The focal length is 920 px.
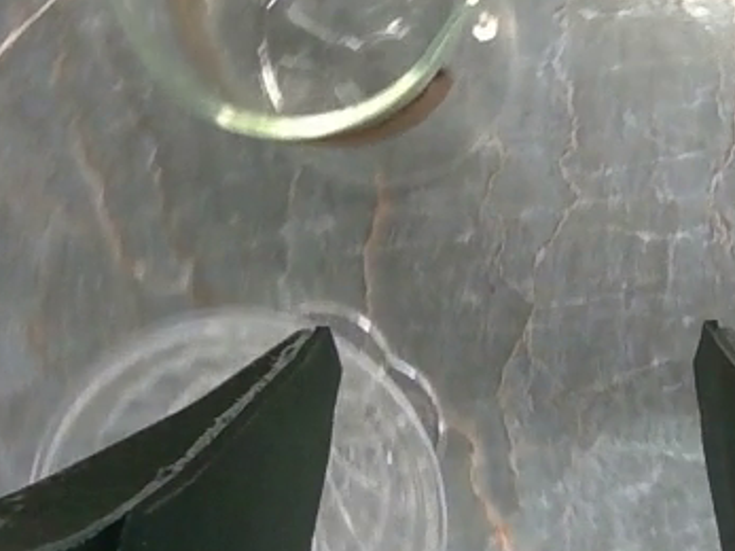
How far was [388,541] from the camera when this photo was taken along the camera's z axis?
1.061 ft

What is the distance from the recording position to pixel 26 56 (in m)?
0.330

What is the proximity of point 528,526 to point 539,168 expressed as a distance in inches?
4.87

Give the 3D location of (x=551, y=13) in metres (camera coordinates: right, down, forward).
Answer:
(0.062, -0.089, 0.300)

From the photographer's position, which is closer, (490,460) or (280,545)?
(280,545)

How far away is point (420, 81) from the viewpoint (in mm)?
182

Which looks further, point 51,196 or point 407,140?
point 51,196

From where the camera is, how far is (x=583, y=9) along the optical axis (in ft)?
0.980

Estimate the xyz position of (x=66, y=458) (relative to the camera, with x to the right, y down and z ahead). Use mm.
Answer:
(-100, 62, 338)

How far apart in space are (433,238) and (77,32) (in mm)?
139

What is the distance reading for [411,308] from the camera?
0.316 meters

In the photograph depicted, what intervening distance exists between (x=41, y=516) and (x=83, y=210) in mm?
260

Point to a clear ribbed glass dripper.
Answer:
(388, 511)

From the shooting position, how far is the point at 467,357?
1.030 feet

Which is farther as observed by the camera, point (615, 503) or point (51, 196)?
point (51, 196)

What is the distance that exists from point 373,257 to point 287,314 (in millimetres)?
35

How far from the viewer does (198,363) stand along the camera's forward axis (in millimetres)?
326

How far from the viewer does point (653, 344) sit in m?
0.304
